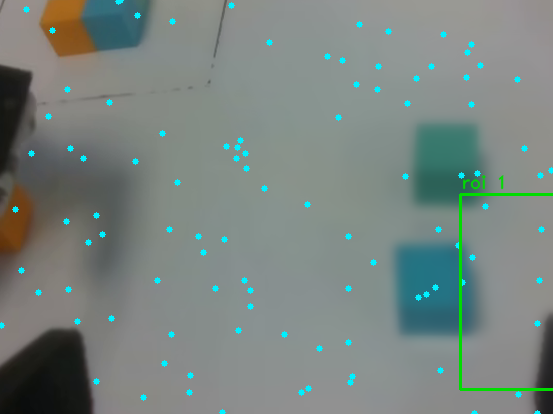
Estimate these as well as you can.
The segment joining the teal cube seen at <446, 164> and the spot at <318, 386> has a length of 15.6 cm.
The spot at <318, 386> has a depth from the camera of 36.3 cm.
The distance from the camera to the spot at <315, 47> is 54.2 cm.
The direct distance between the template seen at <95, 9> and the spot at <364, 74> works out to 24.4 cm.
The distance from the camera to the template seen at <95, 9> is 55.6 cm.
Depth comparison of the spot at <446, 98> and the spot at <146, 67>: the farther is the spot at <146, 67>.
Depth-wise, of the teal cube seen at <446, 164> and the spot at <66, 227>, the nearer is the teal cube seen at <446, 164>.
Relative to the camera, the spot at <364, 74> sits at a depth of 51.2 cm.
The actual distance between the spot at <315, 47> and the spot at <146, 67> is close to 15.3 cm.
